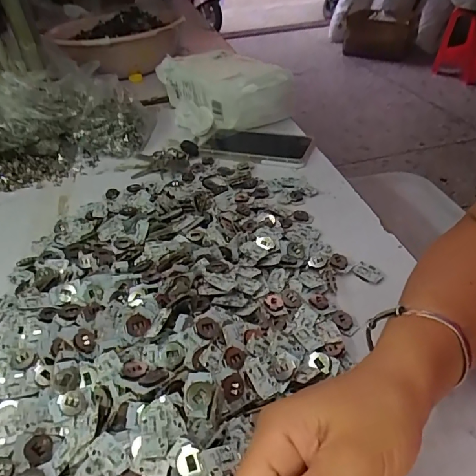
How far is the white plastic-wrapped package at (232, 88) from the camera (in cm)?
70.3
